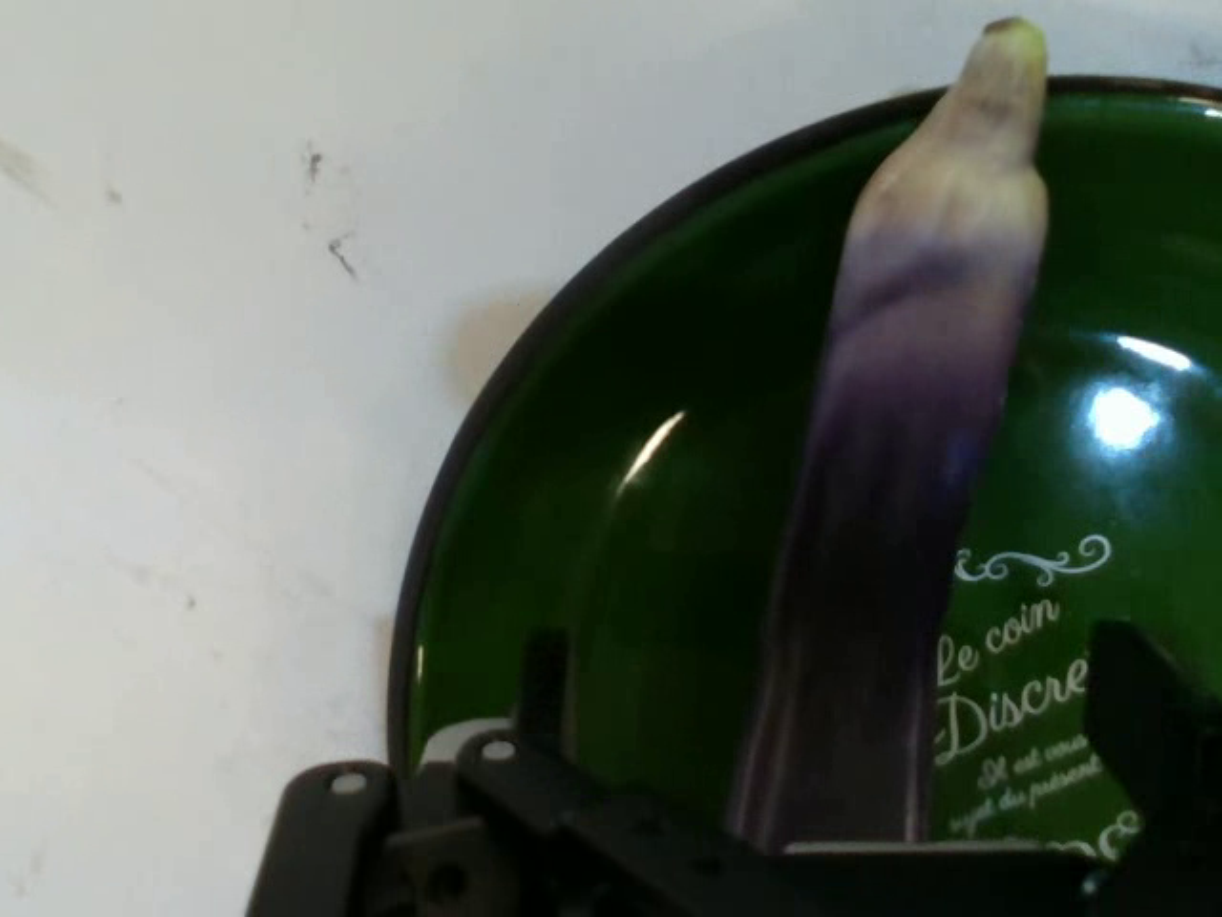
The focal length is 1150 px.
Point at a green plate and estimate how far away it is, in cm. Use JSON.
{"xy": [573, 495], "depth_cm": 22.3}
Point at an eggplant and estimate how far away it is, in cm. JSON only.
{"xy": [900, 461], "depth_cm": 18.4}
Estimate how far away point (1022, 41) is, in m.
0.17
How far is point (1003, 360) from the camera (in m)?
0.18
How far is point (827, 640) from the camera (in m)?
0.19
